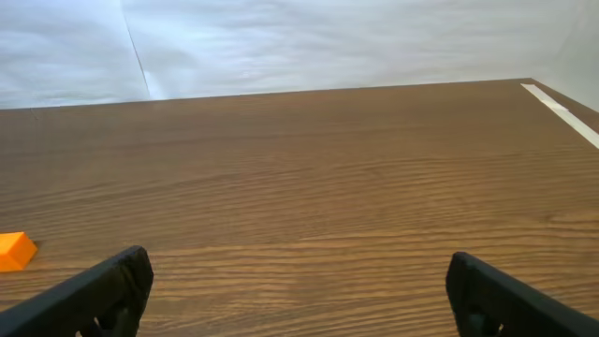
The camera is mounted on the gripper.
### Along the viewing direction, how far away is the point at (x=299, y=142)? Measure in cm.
Roughly 47.0cm.

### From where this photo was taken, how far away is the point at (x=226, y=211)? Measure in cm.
Looks like 35.5cm.

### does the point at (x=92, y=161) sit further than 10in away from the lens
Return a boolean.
True

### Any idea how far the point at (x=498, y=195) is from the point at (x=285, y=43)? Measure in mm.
I get 427mm.

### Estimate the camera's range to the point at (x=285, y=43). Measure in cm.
Somewhere near 57.0cm.

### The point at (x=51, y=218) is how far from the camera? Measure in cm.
I'd say 35.2cm.

